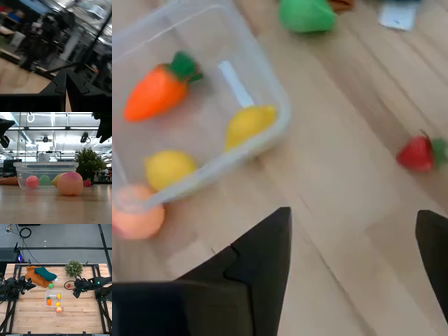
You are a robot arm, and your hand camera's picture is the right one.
The Euclidean distance from the gripper fingertips to the orange carrot seen at (x=157, y=89) is 27.6 cm.
